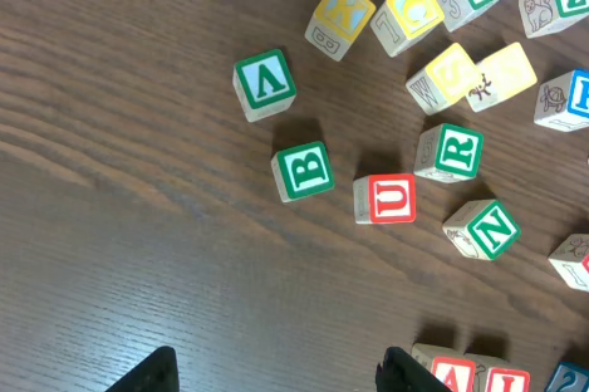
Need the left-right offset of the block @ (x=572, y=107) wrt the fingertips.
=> 19.8 cm right
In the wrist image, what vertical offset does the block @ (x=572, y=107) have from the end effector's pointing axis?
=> 2.5 cm up
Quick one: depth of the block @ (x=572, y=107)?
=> 26.9 cm
